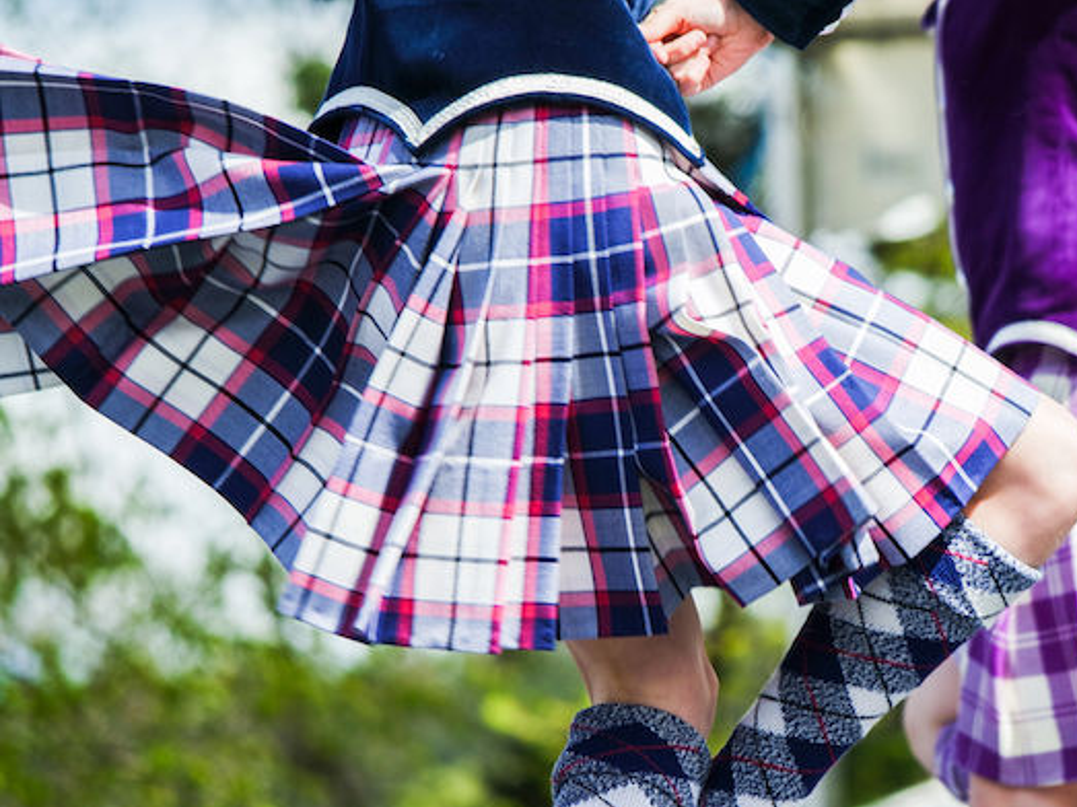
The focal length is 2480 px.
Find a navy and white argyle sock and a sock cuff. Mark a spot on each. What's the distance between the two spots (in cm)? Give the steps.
Navy and white argyle sock: at (837, 700), depth ≈ 173.1 cm
Sock cuff: at (637, 740), depth ≈ 173.1 cm
Difference across the image ≈ 14.2 cm
Depth difference = 173.1 − 173.1 = 0.0 cm
Distance = √(difference across the image² + depth difference²) = √(14.2² + 0.0²) = 14.2 cm
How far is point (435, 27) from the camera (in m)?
1.676
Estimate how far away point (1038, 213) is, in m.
2.138
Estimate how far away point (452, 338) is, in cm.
165.1
